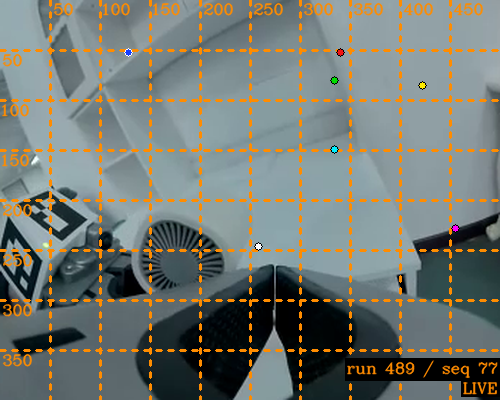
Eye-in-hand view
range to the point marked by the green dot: 24.5 inches.
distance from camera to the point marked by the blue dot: 28.0 inches.
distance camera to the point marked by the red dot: 15.4 inches.
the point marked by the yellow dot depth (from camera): 20.8 inches.
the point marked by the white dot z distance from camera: 15.9 inches.
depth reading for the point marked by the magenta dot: 30.8 inches.
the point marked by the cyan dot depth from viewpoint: 24.1 inches.
